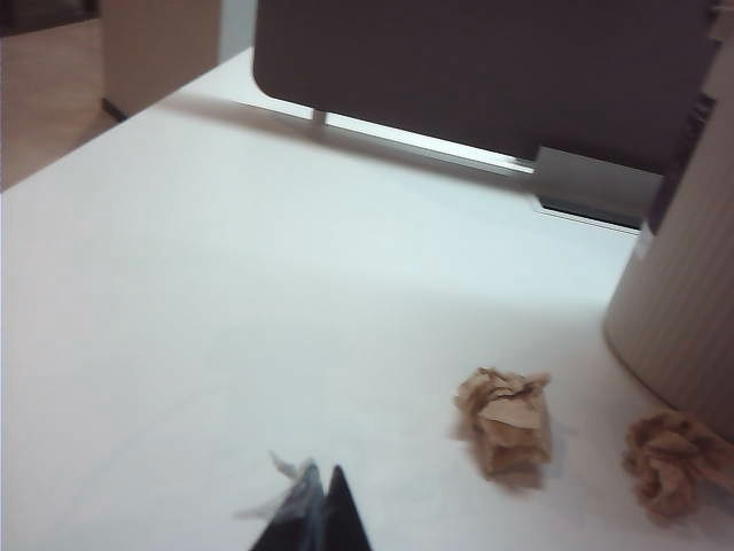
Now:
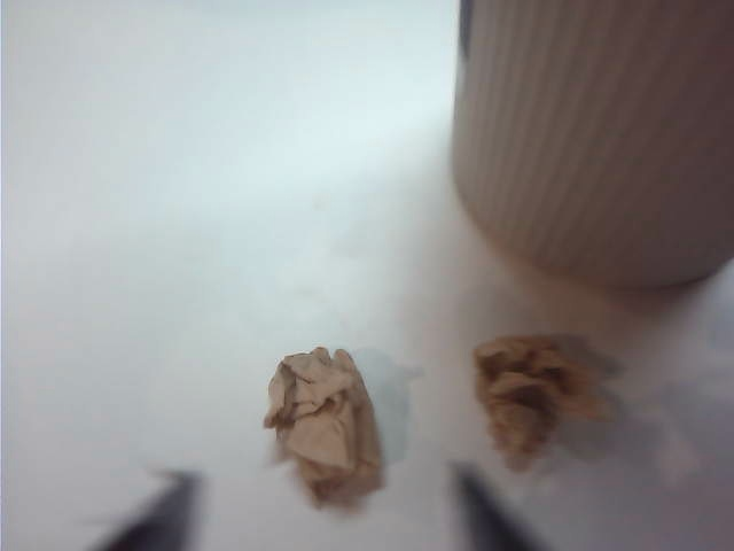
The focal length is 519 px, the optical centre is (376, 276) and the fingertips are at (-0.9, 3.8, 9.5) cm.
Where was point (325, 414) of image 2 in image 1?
[519, 400]
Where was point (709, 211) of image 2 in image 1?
out of view
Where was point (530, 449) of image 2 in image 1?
[670, 516]
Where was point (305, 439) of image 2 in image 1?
[499, 411]
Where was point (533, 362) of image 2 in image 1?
[687, 430]
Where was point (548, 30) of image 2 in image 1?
out of view
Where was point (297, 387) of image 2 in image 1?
[494, 381]
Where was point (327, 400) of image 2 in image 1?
[526, 386]
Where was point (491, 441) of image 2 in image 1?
[636, 498]
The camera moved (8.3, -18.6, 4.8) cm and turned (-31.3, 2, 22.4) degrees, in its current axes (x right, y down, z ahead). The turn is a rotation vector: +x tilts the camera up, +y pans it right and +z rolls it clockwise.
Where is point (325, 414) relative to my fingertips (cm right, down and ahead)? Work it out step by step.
Same point in image 1: (519, 400)
Lens distortion: small
With the camera's turn undone = (519, 400) rotated by (31.3, -2, -22.4) degrees = (487, 52)
Parallax in y = 52 - 414 = -362 px
Pixels from centre = 52 - 276 = -224 px
Depth = (focal length * move down - pixels from centre * move ahead) / parallax = (519 * (-18.6) - (-224) * 4.8) / (-362) = (-9653.4 - (-1075.2)) / (-362) = -8578.2 / (-362) = 23.7 cm
Right of the camera = (x - centre x) * depth / focal length = (325 - 376) * 23.7 / 519 = -2.3 cm
Down from the camera = (y - centre y) * depth / focal length = (414 - 276) * 23.7 / 519 = 6.3 cm
Offset = (right, down, depth) - fingertips = (-2.3, 6.3, 23.7) - (-0.9, 3.8, 9.5) = (-1.4, 2.5, 14.2) cm
If I closed now, would that point be between the fingertips? no
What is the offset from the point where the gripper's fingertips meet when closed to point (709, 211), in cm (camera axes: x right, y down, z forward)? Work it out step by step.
Same point in image 1: out of view, so can't triangulate
Depth by eye ≈ 21.6 cm
Right of the camera ≈ 13.7 cm
Down from the camera ≈ -2.7 cm
Offset = (right, down, depth) - fingertips = (13.7, -2.7, 21.6) - (-0.9, 3.8, 9.5) = (14.6, -6.5, 12.1) cm
If I closed now, would that point be between the fingertips? no
